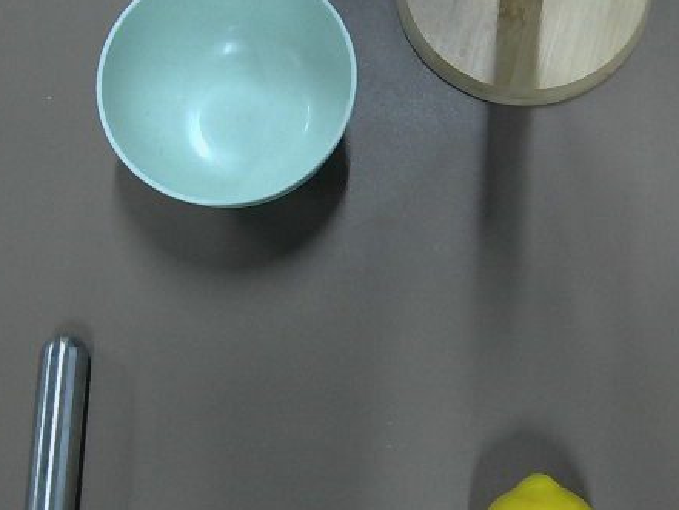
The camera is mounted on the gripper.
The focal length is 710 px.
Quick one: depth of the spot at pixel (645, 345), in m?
0.387 meters.
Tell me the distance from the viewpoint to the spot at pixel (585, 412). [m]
0.382 meters.
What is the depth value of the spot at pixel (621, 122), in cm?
41.1 centimeters.
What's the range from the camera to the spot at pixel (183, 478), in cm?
38.6 centimeters.
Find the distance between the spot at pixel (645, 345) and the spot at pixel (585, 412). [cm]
5.0 centimeters.
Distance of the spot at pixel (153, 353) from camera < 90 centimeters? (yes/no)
Yes.
